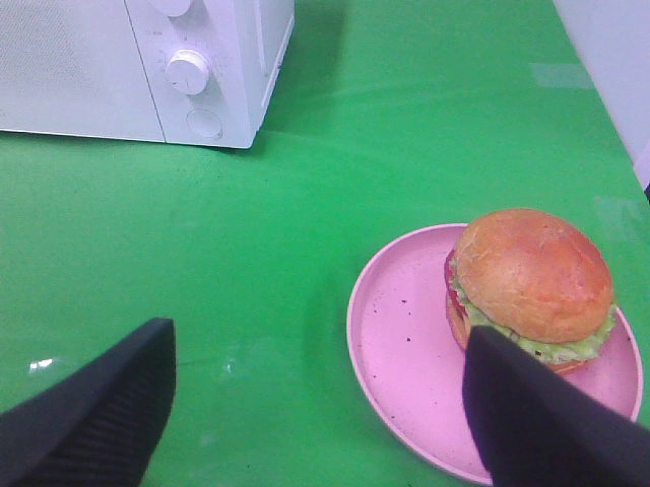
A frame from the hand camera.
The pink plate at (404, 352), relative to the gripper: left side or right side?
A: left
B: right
B

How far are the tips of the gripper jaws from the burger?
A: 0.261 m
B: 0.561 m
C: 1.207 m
A

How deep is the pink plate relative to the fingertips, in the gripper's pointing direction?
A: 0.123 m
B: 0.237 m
B

